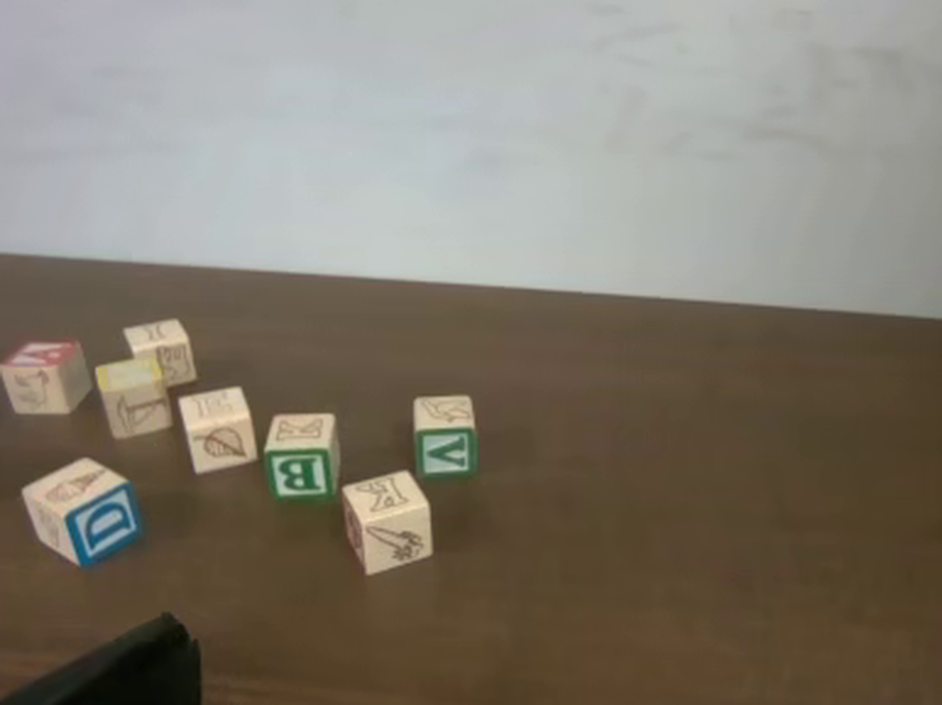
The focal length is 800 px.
**Question:** Scanning the image like a line of Arabic text, which would you come to first, the bird block at pixel <79, 500> or the pale block at pixel <382, 500>?
**Answer:** the pale block

**Question:** To help a person at the camera spot the pale block at pixel <382, 500>, should I tell them it's left or right of the bird block at pixel <79, 500>?
**Answer:** right

